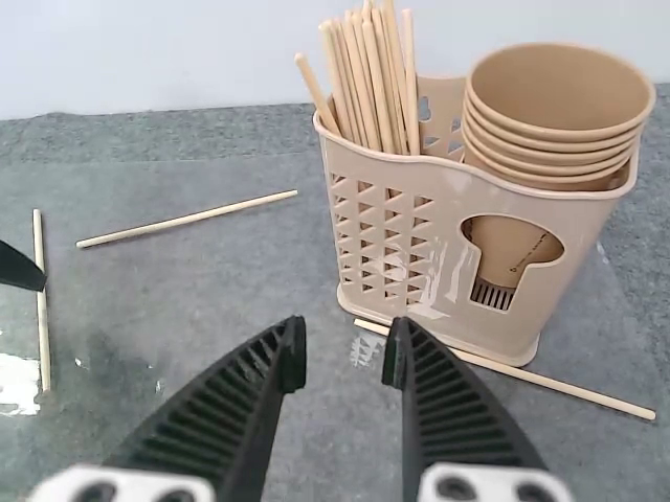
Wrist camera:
**From the camera's point of view, is the basket at (398, 231) more than 43 cm away? Reply YES or NO.**
NO

**Say which is more distant from the camera: the stacked paper cups at (555, 105) or point (89, 361).**
Point (89, 361)

**Do you think point (125, 326) or point (387, 418) is closer to the camera?**
Point (387, 418)

**Looking at this photo, would you say point (139, 242) is nearer to the camera than point (506, 284)? Reply YES or NO.**
NO

**Can you tell how far point (578, 240) is from the camera?**
Approx. 21.4 cm

**Give the depth of point (590, 49) relative to the camera.**
Approx. 21.1 cm

